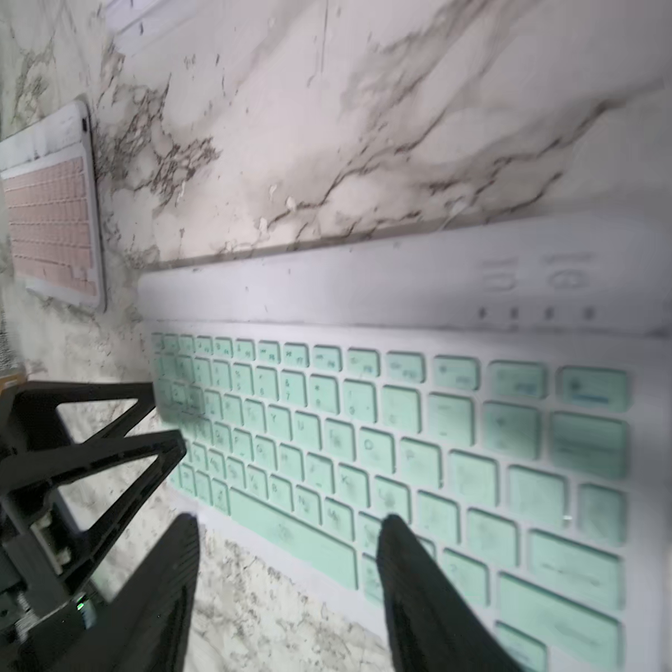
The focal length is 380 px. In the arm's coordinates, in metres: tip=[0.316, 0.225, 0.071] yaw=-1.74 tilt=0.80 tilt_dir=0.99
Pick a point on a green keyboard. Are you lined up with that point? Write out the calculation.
Green keyboard: at (339, 430)
Spot straight below the gripper: (406, 451)
Gap right in the picture ≈ -0.030 m
Gap up in the picture ≈ -0.001 m
Picture right, in the arm's axes = (cos(yaw), sin(yaw)) = (cos(-1.74), sin(-1.74)) = (-0.168, -0.986)
Picture up, in the arm's axes = (-sin(yaw), cos(yaw)) = (0.986, -0.168)
Move = gap right · picture right + gap up · picture up = -0.030 · (-0.168, -0.986) + (-0.001) · (0.986, -0.168) = (0.004, 0.030) m
New position = tip + move = (0.316, 0.225) + (0.004, 0.030) = (0.320, 0.255) m
Distance to move = √(0.004² + 0.030²) = 0.030 m
Lined up (within 0.02 m)? 0.030 ≥ 0.02, so no
